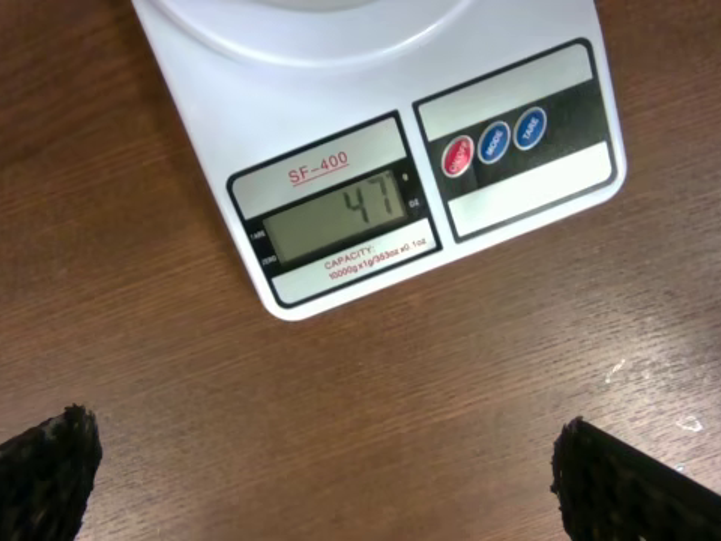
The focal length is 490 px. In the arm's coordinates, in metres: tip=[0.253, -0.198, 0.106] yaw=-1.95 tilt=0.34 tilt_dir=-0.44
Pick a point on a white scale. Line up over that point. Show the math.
White scale: pixel (400, 120)
Where the gripper would land: (327, 318)
Gap right in the image ≈ 0.026 m
Gap up in the image ≈ 0.079 m
Image right, in the arm's axes = (cos(yaw), sin(yaw)) = (cos(-1.95), sin(-1.95)) = (-0.370, -0.929)
Image up, in the arm's axes = (-sin(yaw), cos(yaw)) = (0.929, -0.370)
Move = gap right * image right + gap up * image up = 0.026 * (-0.370, -0.929) + 0.079 * (0.929, -0.370) = (0.064, -0.053) m
Goal = tip + move = (0.253, -0.198) + (0.064, -0.053) = (0.317, -0.251) m
Distance to move = sqrt(0.064^2 + (-0.053)^2) = 0.083 m
Lined up before moving (within 0.02 m)? 0.083 >= 0.02, so no
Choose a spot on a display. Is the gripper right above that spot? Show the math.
Display: pixel (359, 208)
Where the gripper would land: (327, 318)
Gap right in the image ≈ 0.011 m
Gap up in the image ≈ 0.048 m
Image right, in the arm's axes = (cos(yaw), sin(yaw)) = (cos(-1.95), sin(-1.95)) = (-0.370, -0.929)
Image up, in the arm's axes = (-sin(yaw), cos(yaw)) = (0.929, -0.370)
Move = gap right * image right + gap up * image up = 0.011 * (-0.370, -0.929) + 0.048 * (0.929, -0.370) = (0.041, -0.028) m
Goal = tip + move = (0.253, -0.198) + (0.041, -0.028) = (0.294, -0.226) m
Distance to move = sqrt(0.041^2 + (-0.028)^2) = 0.050 m
Lined up (within 0.02 m)? 0.050 >= 0.02, so no
